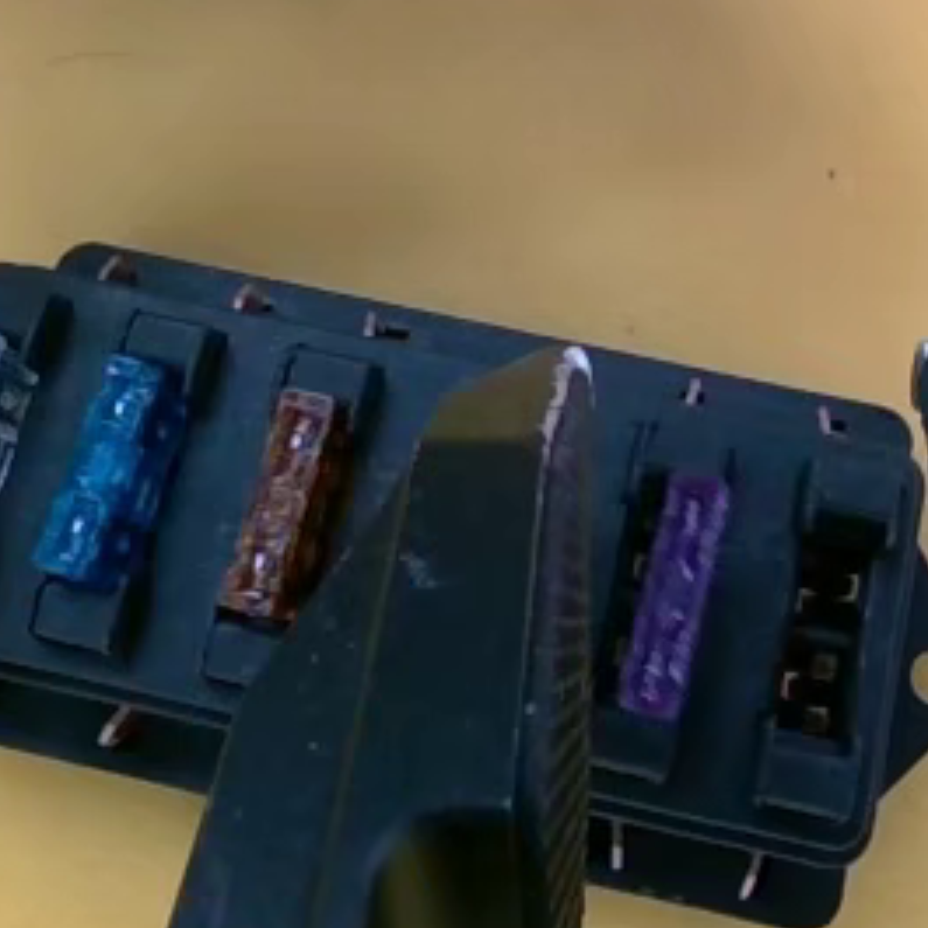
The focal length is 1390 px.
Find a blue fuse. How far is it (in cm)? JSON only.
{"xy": [99, 516], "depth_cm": 12.2}
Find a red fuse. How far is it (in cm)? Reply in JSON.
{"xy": [278, 541], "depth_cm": 12.2}
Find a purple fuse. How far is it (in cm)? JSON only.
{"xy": [684, 558], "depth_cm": 12.3}
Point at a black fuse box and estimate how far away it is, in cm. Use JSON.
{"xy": [730, 807], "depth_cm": 11.9}
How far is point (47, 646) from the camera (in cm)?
12.3
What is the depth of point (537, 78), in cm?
16.4
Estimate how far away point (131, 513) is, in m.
0.124
